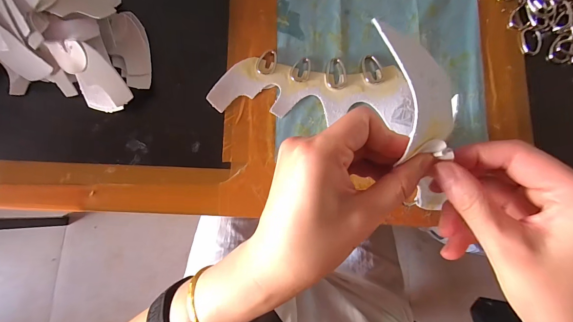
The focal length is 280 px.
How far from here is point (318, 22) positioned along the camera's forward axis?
11.71 inches

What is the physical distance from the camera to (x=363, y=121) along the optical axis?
0.155m

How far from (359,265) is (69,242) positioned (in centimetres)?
103.6

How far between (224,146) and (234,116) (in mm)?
31

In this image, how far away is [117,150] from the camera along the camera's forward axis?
0.276 m

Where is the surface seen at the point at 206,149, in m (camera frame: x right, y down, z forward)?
(-0.078, -0.012, 0.276)

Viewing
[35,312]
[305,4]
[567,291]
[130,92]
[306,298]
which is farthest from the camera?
[35,312]

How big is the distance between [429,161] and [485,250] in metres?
0.057

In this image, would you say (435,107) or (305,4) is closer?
(435,107)

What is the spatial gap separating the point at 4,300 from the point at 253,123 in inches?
47.77

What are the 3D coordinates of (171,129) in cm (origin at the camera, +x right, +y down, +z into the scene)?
(-11.4, -3.2, 28.2)

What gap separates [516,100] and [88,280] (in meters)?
1.196

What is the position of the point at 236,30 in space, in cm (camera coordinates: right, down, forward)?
(-5.2, -13.6, 29.6)

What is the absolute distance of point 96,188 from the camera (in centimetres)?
27.2

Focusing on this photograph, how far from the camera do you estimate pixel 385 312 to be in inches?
16.08

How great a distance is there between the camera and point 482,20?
29.3cm

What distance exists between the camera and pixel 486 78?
0.923 feet

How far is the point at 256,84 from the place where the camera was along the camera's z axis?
28.3 centimetres

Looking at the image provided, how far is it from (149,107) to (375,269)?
37.8cm

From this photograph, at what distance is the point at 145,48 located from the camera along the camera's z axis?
29.1 centimetres

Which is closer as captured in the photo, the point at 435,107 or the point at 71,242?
the point at 435,107

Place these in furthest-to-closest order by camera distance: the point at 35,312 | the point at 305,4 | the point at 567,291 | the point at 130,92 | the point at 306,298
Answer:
1. the point at 35,312
2. the point at 306,298
3. the point at 305,4
4. the point at 130,92
5. the point at 567,291

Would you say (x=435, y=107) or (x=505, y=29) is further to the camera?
(x=505, y=29)
